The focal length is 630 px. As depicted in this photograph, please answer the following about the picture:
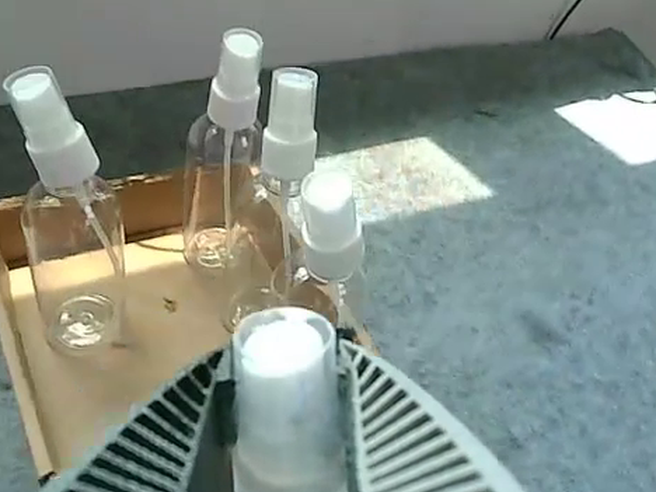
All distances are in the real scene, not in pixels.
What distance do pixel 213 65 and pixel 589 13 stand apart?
366 mm

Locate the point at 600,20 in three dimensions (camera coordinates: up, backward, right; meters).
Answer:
(0.213, -0.628, 0.257)

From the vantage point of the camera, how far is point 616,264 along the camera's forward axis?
0.418m

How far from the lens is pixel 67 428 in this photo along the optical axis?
276 mm

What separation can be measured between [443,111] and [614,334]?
0.215 metres

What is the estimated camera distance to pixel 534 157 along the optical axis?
482 millimetres

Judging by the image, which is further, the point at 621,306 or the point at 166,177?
the point at 621,306

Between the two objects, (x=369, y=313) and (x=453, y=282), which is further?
(x=453, y=282)

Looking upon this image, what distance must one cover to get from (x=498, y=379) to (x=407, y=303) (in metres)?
0.063

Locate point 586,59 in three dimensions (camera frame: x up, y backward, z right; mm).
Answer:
(170, -604, 235)

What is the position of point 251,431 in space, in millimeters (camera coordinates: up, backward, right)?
(-36, -122, -15)

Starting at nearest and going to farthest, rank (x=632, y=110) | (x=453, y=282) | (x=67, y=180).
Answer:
(x=67, y=180)
(x=453, y=282)
(x=632, y=110)

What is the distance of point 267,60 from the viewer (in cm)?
48.9

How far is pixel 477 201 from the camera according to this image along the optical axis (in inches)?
17.18

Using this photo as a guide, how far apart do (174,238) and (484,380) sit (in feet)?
0.618

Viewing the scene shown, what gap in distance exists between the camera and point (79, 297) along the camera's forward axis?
290 mm

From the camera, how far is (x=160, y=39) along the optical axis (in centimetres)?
43.6

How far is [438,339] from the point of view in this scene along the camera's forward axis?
35.0cm

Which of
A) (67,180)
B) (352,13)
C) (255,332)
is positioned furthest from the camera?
(352,13)

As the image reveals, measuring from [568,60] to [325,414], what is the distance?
0.557 metres

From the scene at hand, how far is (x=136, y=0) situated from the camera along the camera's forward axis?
408 millimetres

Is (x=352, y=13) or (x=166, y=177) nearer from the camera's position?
(x=166, y=177)

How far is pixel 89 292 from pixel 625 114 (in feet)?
1.506
